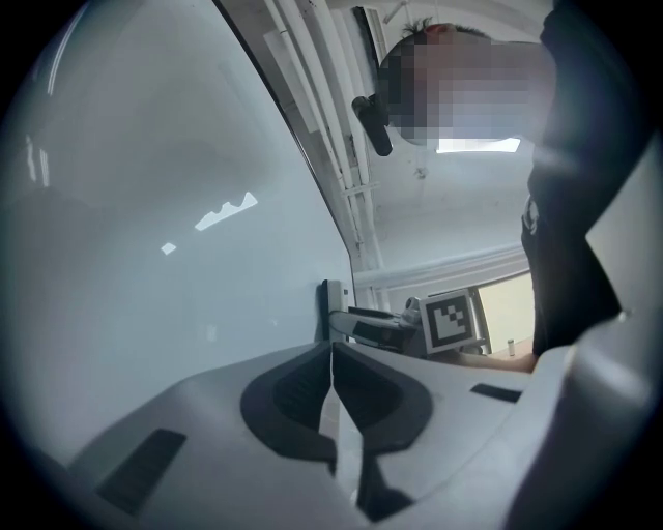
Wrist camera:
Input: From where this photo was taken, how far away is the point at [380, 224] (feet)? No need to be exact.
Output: 8 ft.
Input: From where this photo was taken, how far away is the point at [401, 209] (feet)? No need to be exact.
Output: 9 ft.
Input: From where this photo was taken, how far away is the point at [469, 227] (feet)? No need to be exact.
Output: 7 ft.
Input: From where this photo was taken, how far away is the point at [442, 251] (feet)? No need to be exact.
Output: 7 ft.
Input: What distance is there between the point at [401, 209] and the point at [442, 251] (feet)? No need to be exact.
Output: 3 ft.
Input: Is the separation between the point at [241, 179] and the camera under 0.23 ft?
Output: No.
